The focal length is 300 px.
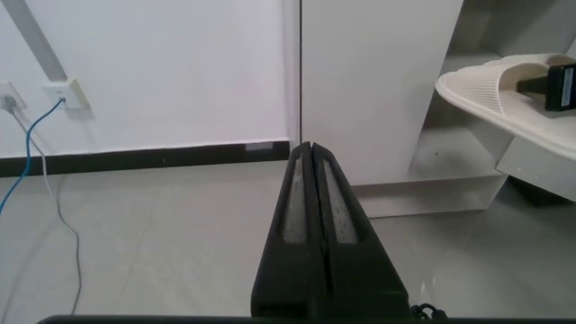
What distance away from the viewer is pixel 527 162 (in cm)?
68.0

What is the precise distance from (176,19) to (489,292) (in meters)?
0.981

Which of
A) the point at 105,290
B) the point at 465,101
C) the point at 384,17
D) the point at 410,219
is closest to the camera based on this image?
the point at 465,101

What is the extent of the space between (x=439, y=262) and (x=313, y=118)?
0.492m

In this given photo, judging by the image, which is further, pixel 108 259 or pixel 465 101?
pixel 108 259

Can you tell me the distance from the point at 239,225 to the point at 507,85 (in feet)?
2.169

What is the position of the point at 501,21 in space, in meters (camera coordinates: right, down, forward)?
(0.518, -0.349, 0.686)

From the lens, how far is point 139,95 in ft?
2.678

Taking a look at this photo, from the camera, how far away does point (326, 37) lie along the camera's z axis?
0.484 metres

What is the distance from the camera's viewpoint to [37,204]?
2.870 feet

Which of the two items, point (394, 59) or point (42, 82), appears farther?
point (42, 82)

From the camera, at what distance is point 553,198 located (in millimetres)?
848

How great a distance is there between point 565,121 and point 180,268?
0.759 m

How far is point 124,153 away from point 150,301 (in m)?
0.472

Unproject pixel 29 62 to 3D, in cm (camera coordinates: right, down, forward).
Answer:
(-65.0, -26.7, 74.1)

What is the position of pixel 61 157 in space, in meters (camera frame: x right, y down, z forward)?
(-0.699, -0.029, 0.912)

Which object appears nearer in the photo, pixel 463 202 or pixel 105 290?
pixel 105 290

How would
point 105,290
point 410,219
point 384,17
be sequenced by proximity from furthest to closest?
point 410,219
point 105,290
point 384,17

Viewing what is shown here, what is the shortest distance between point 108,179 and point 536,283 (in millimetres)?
1210

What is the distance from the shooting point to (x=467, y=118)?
2.686ft

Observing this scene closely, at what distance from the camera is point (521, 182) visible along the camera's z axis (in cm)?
89.4

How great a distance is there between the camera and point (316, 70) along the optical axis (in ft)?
1.703

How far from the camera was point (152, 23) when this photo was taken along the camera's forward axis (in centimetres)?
71.1
